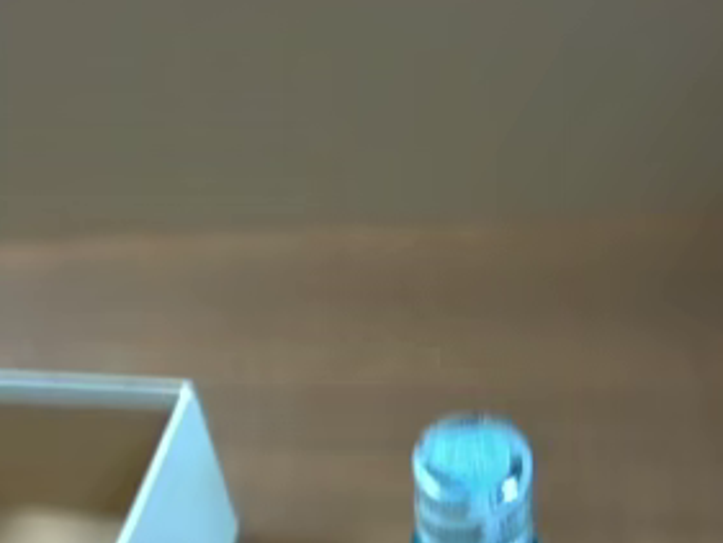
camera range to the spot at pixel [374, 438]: 18.3 inches
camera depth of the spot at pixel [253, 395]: 19.9 inches
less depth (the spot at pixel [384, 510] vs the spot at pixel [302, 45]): the spot at pixel [384, 510]
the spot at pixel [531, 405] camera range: 18.6 inches
